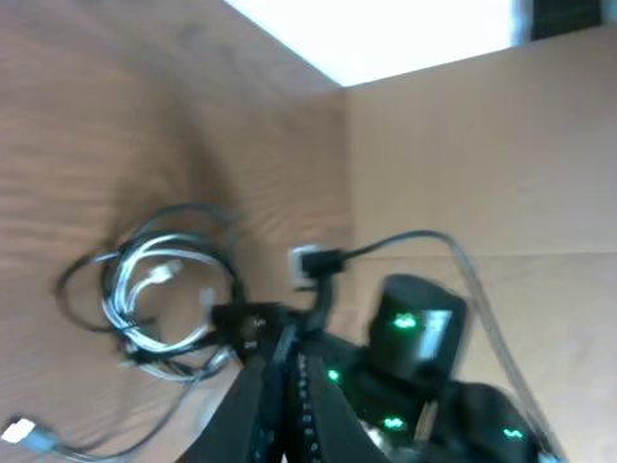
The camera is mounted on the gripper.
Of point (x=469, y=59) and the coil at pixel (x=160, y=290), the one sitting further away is point (x=469, y=59).
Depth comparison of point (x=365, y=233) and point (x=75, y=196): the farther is point (x=365, y=233).
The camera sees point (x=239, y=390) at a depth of 7.4 centimeters.
